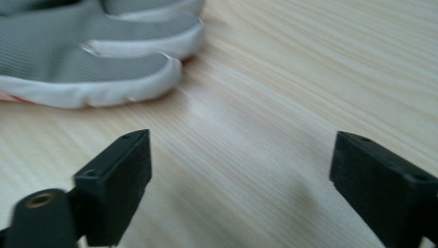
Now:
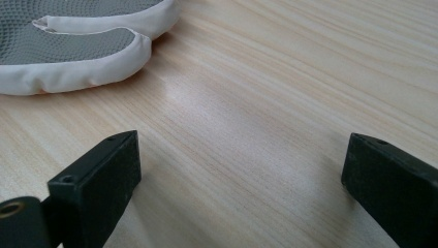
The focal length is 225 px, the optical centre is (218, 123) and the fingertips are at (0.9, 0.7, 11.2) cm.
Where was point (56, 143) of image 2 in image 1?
[98, 149]
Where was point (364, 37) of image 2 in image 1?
[368, 61]
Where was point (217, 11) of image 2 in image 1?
[236, 33]
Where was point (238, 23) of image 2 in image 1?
[255, 45]
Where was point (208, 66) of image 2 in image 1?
[228, 84]
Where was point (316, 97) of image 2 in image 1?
[324, 116]
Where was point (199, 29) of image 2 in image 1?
[221, 50]
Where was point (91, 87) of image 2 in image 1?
[129, 102]
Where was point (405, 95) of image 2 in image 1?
[403, 116]
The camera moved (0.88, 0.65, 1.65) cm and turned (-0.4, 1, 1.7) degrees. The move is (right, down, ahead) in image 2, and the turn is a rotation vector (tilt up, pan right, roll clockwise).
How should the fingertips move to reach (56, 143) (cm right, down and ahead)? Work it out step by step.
Same point in image 1: (98, 149)
Lens distortion: small
With the camera's turn undone = (98, 149) rotated by (0.4, -1, -1.7) degrees = (94, 151)
Disparity in x = 94 - 56 = 38 px
Pixels from centre = 94 - 218 = -124 px
Depth = (focal length · move right - pixels from centre · move ahead) / disparity = (225 · 0.88 - (-124) · 1.65) / 38 = (198 - (-204.6)) / 38 = 402.6 / 38 = 10.6 cm
Right of the camera = (x - centre x) · depth / focal length = (56 - 218) · 10.6 / 225 = -7.6 cm
Down from the camera = (y - centre y) · depth / focal length = (143 - 123) · 10.6 / 225 = 0.9 cm
Offset = (right, down, depth) - fingertips = (-7.6, 0.9, 10.6) - (0.9, 0.7, 11.2) = (-8.5, 0.2, -0.6) cm
Between the fingers? no
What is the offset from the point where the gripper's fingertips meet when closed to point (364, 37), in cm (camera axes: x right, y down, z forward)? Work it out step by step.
Same point in image 1: (368, 61)
Lens distortion: small
With the camera's turn undone = (368, 61) rotated by (0.4, -1, -1.7) degrees = (361, 56)
Disparity in y = 56 - 37 = 19 px
Pixels from centre = 56 - 123 = -67 px
Depth = (focal length · move down - pixels from centre · move ahead) / disparity = (225 · 0.65 - (-67) · 1.65) / 19 = (146.25 - (-110.55)) / 19 = 256.8 / 19 = 13.5 cm
Right of the camera = (x - centre x) · depth / focal length = (364 - 218) · 13.5 / 225 = 8.8 cm
Down from the camera = (y - centre y) · depth / focal length = (37 - 123) · 13.5 / 225 = -5.2 cm
Offset = (right, down, depth) - fingertips = (8.8, -5.2, 13.5) - (0.9, 0.7, 11.2) = (7.9, -5.9, 2.3) cm
Between the fingers? no
